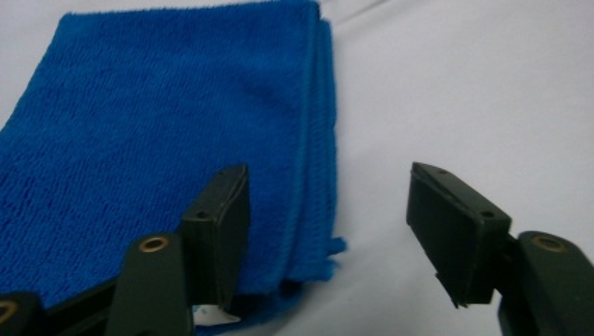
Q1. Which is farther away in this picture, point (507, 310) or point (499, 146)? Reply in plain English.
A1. point (499, 146)

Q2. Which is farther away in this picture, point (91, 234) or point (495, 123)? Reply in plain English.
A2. point (495, 123)

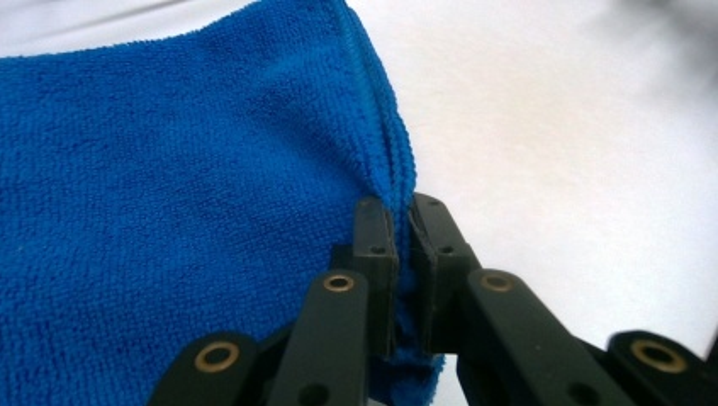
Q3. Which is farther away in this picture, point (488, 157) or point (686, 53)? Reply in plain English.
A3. point (686, 53)

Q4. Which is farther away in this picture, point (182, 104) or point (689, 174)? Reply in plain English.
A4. point (689, 174)

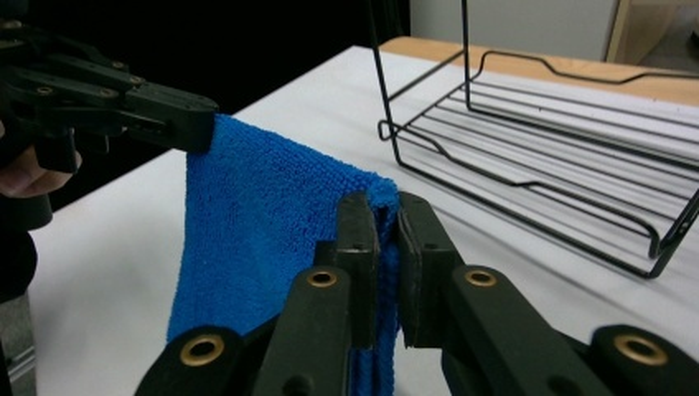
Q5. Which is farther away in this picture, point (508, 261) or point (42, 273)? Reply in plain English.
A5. point (42, 273)

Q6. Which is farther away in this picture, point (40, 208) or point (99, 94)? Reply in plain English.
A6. point (40, 208)

